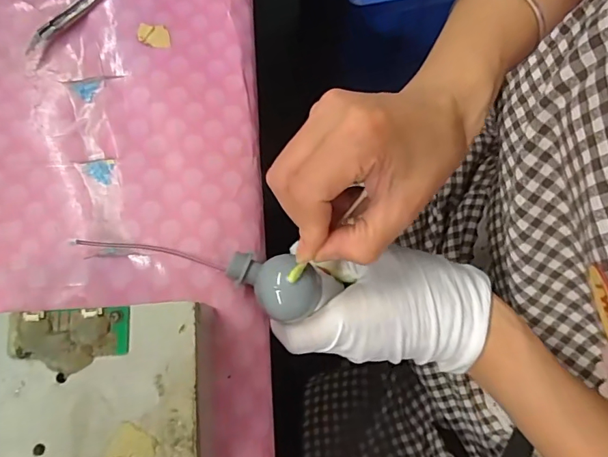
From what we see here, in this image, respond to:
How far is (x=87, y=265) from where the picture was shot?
257mm

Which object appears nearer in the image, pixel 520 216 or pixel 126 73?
pixel 520 216

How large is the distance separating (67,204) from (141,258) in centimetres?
5.6

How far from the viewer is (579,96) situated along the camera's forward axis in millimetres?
202

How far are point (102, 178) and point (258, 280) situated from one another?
113mm

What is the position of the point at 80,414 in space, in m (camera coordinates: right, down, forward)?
(-0.094, 0.077, 0.193)

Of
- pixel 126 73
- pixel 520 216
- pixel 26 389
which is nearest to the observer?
pixel 26 389

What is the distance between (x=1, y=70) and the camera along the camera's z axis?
27.8 cm

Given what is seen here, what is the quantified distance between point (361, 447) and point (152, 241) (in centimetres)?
28.9

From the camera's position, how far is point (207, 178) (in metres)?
0.273

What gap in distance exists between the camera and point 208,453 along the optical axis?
0.787ft

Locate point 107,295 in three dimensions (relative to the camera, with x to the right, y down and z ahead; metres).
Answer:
(-0.111, 0.037, 0.254)

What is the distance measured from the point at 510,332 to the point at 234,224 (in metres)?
0.164

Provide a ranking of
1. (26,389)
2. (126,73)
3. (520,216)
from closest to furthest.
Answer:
(26,389) → (520,216) → (126,73)

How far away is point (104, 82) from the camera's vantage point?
0.280 m

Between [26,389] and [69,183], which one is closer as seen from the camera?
[26,389]

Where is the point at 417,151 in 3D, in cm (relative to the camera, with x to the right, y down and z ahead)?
(5.2, -3.7, 21.7)

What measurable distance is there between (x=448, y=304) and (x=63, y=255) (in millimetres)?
220

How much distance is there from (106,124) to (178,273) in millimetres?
105

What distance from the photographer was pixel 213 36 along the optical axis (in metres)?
0.298

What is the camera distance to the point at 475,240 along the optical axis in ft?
1.213

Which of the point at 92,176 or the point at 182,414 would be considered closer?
the point at 182,414

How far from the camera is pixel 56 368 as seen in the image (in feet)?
0.638
